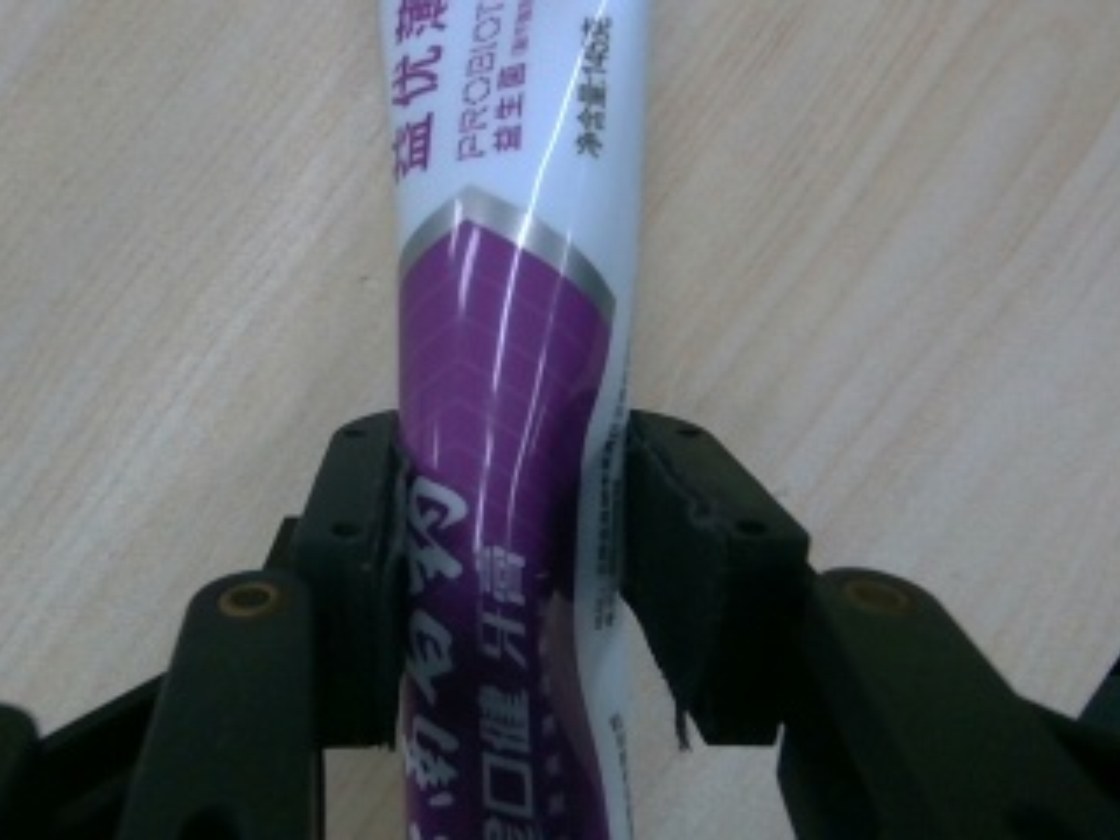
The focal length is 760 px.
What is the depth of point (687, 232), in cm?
11.9
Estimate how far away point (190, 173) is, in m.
0.117
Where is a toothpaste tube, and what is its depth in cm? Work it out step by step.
Pixel: (512, 71)
Edge pixels: (404, 420), (621, 420)
Size in pixels = 621 - 404 = 217 px
True size ≈ 2.5 cm
Depth = focal length · true size / size in pixels = 760 · 2.5 / 217 = 8.8 cm
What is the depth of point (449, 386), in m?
0.085
